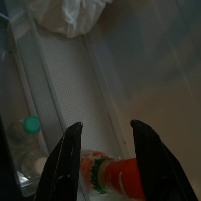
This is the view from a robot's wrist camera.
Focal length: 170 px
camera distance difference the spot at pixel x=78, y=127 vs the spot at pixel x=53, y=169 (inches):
1
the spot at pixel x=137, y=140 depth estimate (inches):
4
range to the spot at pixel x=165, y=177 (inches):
3
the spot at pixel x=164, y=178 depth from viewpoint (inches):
3
